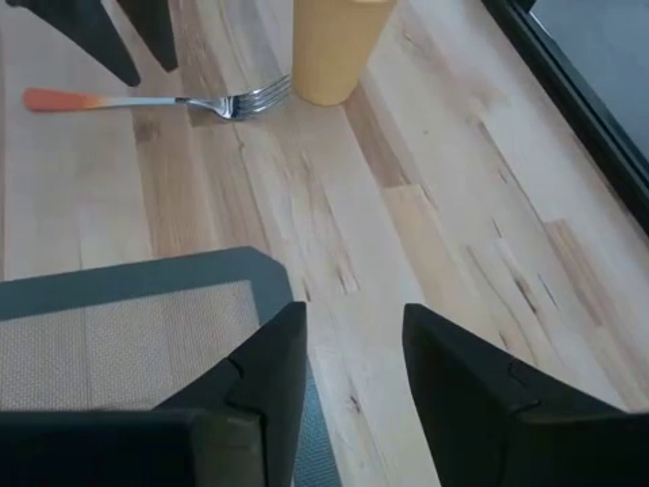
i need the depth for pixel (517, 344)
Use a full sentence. The distance between the lens and pixel (517, 344) is 30.8 cm.
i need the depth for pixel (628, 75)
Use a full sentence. The distance between the lens and pixel (628, 75) is 216.1 cm.
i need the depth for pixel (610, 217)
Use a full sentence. The distance between the lens and pixel (610, 217) is 38.7 cm.
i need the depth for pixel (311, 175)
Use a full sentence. The distance between the lens and pixel (311, 175) is 34.5 cm.
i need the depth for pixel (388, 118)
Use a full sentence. The distance between the lens and pixel (388, 118) is 39.2 cm.
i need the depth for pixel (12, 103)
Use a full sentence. The distance between the lens and pixel (12, 103) is 32.4 cm.
